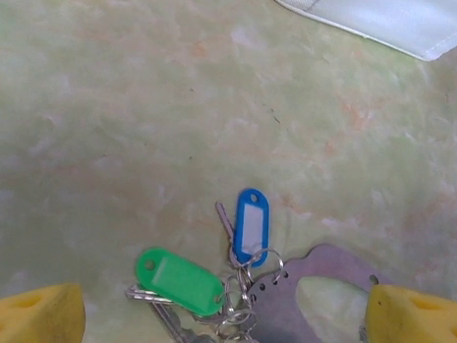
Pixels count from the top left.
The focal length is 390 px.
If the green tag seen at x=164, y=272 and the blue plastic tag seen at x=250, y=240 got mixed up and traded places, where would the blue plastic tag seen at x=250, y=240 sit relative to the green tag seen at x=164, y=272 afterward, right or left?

left

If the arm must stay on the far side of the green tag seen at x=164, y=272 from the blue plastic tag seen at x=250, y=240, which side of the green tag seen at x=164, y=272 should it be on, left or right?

left

